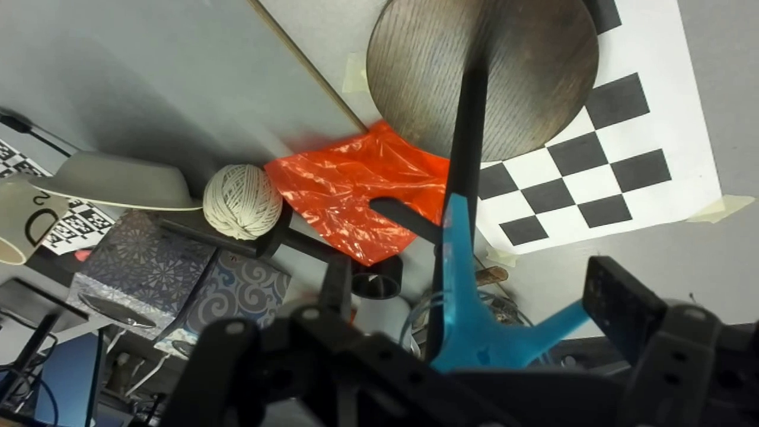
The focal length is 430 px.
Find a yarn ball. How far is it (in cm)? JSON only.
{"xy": [241, 194], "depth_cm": 42.7}
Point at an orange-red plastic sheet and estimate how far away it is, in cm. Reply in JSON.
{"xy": [328, 179], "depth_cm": 41.6}
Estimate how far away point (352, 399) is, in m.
0.097
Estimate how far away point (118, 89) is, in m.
0.425
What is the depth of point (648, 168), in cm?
36.8
